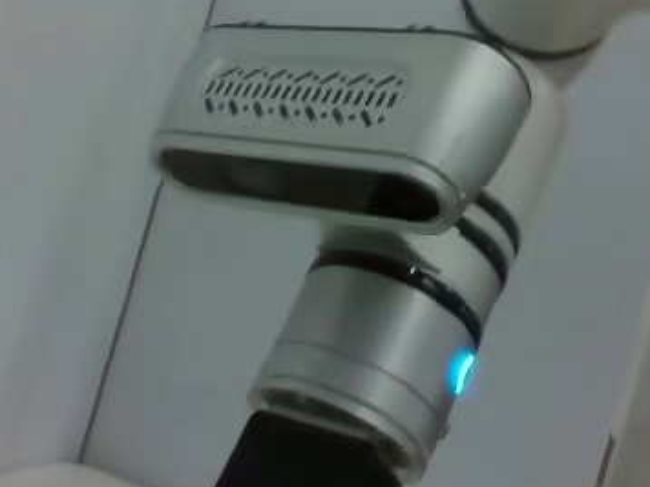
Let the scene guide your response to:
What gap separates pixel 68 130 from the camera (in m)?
0.779

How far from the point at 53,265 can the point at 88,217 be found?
0.049 metres

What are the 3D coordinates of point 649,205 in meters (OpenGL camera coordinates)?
(0.229, 0.027, -0.800)

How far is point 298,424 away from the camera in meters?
0.361

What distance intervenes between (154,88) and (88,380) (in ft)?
0.797

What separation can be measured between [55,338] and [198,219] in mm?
155

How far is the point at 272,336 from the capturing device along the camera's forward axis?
884mm

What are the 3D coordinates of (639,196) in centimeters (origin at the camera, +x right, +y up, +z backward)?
(22.3, 3.4, -80.3)

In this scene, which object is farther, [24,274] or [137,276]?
[137,276]

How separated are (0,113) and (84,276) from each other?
0.187m

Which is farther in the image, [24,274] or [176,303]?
[176,303]

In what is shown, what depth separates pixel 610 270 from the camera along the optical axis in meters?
0.805

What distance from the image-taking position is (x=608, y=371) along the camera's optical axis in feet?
2.628

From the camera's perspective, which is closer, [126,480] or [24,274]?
[24,274]

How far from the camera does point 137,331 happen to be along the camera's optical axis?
0.920 metres

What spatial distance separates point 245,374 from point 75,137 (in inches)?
9.29

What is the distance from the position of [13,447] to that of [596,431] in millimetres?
421

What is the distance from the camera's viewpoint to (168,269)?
0.918 metres

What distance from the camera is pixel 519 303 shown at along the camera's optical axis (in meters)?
0.824

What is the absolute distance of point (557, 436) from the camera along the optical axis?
80.8 centimetres

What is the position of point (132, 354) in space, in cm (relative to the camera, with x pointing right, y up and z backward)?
(-16.0, -9.3, -92.0)
